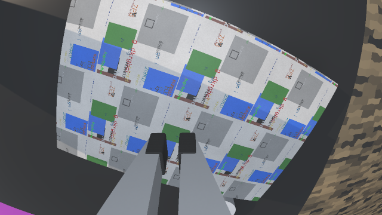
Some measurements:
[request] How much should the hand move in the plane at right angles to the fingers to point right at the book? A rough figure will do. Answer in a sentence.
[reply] Centering the claw on the book means moving it 5 millimetres right and 18 millimetres up.
